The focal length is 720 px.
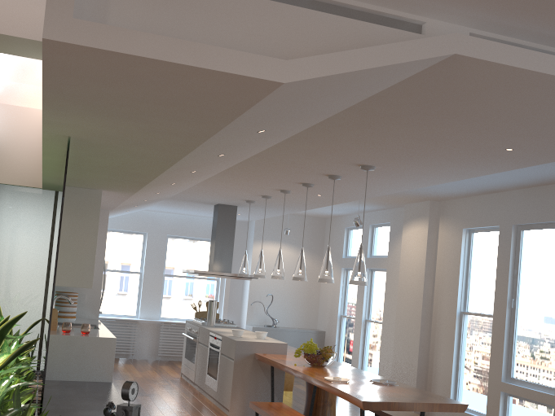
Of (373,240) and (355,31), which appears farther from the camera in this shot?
(373,240)

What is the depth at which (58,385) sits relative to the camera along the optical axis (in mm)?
6757

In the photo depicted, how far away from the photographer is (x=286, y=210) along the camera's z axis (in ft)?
33.6

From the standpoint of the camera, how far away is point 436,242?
9126 millimetres

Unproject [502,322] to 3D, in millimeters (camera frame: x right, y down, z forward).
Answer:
(2411, 1230, 7594)

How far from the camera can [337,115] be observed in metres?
4.33

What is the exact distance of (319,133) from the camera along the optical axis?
488 centimetres

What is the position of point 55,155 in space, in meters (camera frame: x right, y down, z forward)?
(-1.57, -0.37, 5.23)

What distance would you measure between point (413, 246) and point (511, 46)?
6.45m

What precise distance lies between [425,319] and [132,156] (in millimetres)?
5252

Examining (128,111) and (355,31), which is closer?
(355,31)

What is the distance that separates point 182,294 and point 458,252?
569 centimetres

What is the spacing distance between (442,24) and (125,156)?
256 centimetres

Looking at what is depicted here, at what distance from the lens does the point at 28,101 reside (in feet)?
25.5

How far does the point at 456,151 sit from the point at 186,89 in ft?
8.47

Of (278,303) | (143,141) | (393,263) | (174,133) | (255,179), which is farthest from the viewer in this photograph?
(278,303)

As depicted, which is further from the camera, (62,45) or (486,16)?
(486,16)

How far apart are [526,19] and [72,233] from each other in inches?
206

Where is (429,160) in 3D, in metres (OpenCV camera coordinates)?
(1.16, -0.36, 5.50)

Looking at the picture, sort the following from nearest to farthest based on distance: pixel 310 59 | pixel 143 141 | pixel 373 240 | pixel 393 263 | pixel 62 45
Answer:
1. pixel 62 45
2. pixel 310 59
3. pixel 143 141
4. pixel 393 263
5. pixel 373 240

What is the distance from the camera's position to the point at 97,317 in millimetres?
9613

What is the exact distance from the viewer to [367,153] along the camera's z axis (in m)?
5.44

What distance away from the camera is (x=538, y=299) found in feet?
23.6
